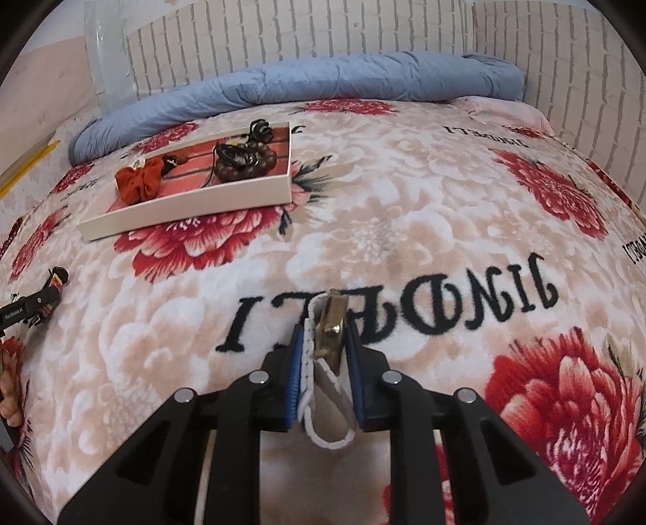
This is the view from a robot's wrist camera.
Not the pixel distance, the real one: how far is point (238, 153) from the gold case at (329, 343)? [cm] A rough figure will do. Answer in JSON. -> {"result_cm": 31}
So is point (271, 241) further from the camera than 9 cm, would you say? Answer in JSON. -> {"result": true}
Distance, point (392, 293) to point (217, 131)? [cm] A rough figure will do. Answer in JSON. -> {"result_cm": 59}
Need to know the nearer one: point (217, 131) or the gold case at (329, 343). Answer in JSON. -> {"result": "gold case at (329, 343)"}
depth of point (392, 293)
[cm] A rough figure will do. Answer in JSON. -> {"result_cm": 17}
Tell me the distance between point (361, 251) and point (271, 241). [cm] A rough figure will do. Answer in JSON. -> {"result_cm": 8}
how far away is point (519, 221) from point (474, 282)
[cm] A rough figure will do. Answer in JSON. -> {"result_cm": 14}
